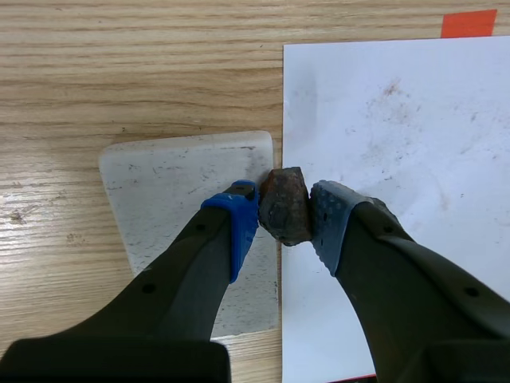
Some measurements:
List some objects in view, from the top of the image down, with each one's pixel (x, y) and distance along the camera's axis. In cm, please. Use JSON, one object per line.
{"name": "orange tape piece", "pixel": [472, 23], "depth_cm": 11.4}
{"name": "white paper sheet", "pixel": [421, 128], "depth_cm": 13.1}

